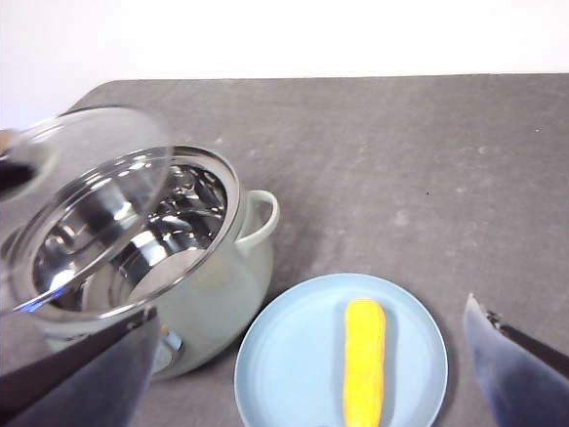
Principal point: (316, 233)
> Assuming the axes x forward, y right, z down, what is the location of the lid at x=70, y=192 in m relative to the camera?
(0.473, -0.262, -0.043)
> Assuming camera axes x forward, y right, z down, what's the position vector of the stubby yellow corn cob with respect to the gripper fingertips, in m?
(0.279, 0.046, 0.059)
